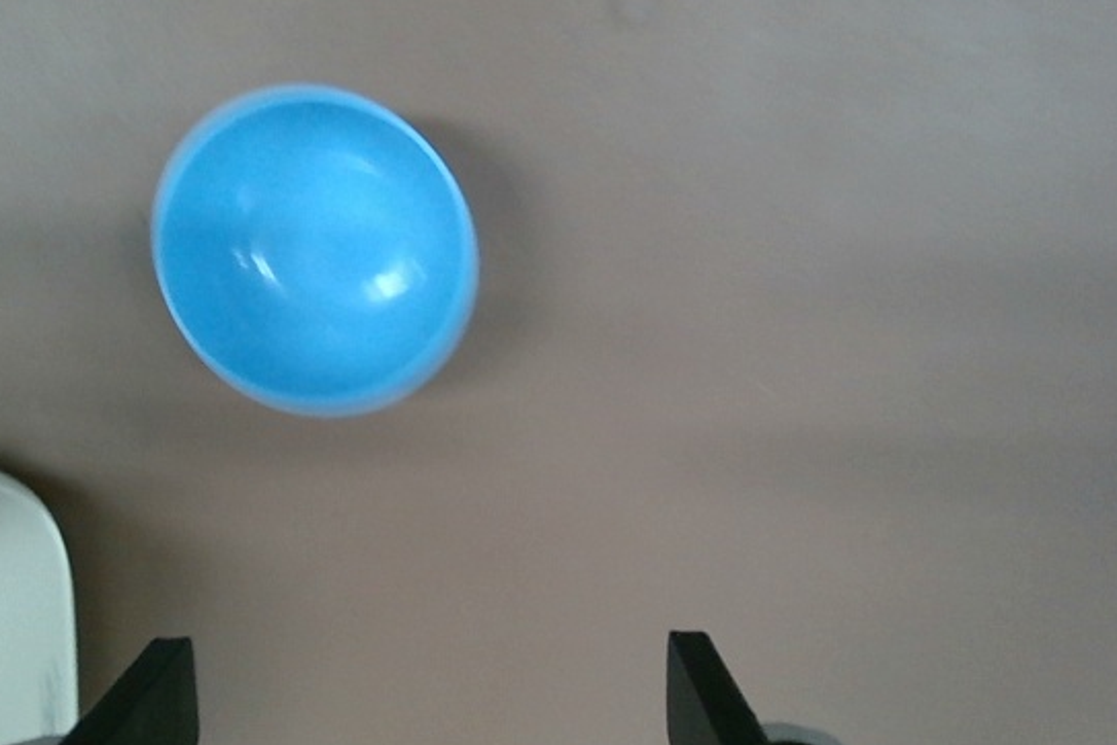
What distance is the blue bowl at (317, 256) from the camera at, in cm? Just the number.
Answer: 37.9
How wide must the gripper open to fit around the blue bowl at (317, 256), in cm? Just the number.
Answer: 13.5
